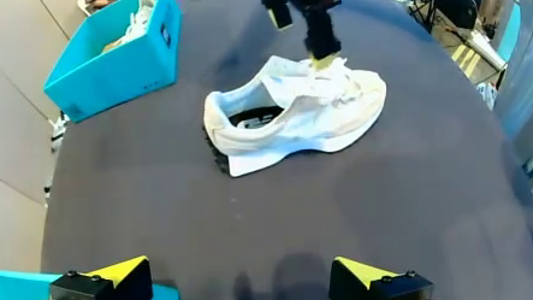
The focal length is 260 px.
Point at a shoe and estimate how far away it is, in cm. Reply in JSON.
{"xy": [295, 107], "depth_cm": 29.4}
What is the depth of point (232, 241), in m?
0.334
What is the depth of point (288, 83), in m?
0.327
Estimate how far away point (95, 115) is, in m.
0.548
